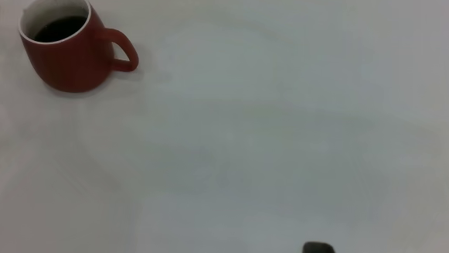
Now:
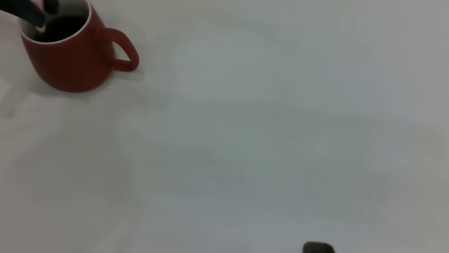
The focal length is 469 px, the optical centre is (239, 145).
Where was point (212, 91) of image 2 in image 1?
[211, 91]
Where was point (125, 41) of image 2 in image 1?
[125, 41]
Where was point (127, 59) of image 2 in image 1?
[127, 59]
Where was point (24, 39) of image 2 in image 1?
[23, 38]
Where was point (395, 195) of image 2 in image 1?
[394, 195]
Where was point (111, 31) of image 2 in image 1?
[111, 31]
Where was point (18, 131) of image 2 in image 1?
[18, 132]
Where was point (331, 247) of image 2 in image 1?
[331, 247]
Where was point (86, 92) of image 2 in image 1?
[86, 92]
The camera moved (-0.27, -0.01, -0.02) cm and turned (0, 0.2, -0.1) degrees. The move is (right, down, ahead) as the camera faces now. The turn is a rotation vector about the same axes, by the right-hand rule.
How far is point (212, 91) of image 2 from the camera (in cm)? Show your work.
Match in image 1: (211, 91)
Lens distortion: small
Corrected for the turn = (211, 91) rotated by (0, -0.2, 0.1) degrees = (209, 91)
Parallax in x = 209 - 212 = -3 px, too small to triangulate
Depth ≈ 59.0 cm
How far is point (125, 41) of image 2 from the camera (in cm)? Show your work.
Match in image 1: (125, 41)
Lens distortion: small
Corrected for the turn = (125, 41) rotated by (0, -0.2, 0.1) degrees = (123, 41)
Parallax in x = 123 - 125 = -2 px, too small to triangulate
Depth ≈ 55.3 cm
